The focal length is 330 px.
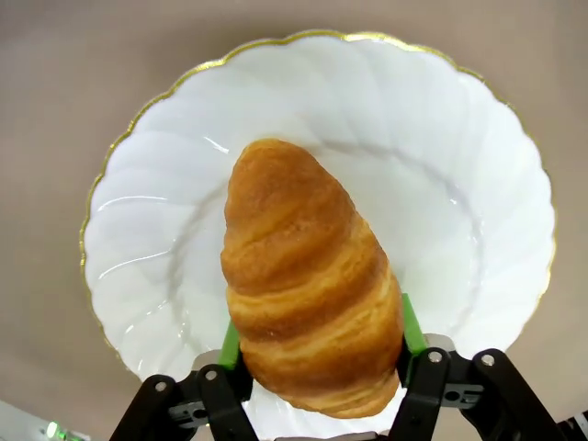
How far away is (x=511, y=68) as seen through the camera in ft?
0.36

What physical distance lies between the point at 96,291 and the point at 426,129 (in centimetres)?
15.6

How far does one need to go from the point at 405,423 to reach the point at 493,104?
0.11m

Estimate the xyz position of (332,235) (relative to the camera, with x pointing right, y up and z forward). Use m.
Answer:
(0.011, -0.003, 0.099)

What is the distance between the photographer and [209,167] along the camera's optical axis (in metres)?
0.11

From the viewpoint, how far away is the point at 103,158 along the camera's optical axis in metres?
0.12

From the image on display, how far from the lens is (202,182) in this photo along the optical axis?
0.384ft

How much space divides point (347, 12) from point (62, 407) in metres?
0.34

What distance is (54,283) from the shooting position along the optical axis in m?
0.15

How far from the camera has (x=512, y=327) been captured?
0.16 metres

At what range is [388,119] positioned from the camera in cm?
10.9

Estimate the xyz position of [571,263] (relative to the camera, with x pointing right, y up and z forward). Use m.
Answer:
(0.174, -0.024, 0.156)

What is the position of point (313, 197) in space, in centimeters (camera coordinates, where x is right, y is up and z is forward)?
(0.6, 0.8, 9.8)

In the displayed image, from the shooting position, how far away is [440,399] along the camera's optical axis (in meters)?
0.08

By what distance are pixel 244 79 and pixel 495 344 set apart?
0.625 ft

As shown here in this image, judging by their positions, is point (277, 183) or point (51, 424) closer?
point (277, 183)

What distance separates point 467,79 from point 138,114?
124 mm

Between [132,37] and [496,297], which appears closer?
[132,37]

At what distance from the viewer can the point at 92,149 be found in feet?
0.39

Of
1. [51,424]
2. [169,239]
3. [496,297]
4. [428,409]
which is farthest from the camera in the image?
[51,424]

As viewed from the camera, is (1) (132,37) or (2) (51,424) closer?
(1) (132,37)

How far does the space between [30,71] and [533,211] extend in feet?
0.76

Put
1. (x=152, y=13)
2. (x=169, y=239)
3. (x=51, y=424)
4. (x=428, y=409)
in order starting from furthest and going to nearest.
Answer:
(x=51, y=424)
(x=169, y=239)
(x=152, y=13)
(x=428, y=409)
